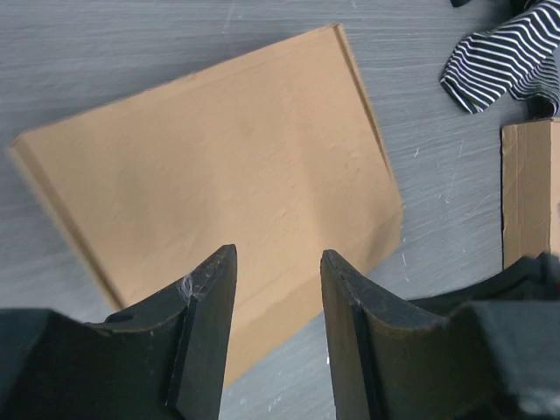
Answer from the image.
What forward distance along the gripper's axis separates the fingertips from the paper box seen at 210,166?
10.0 centimeters
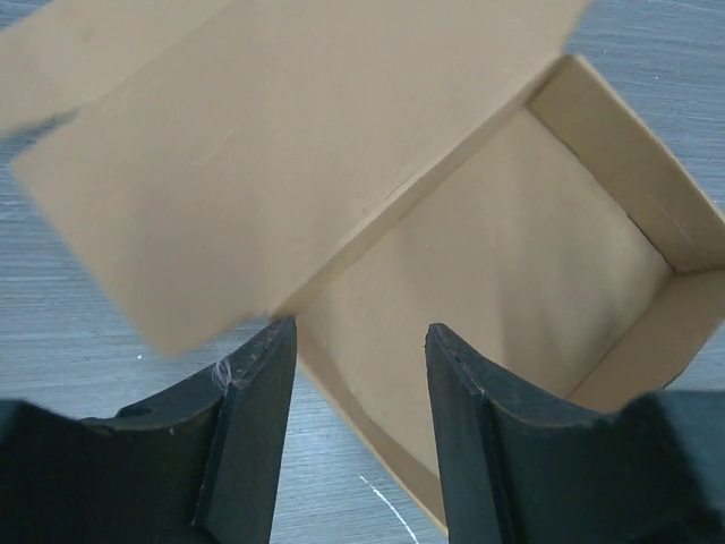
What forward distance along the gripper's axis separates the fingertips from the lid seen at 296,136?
13.2 centimeters
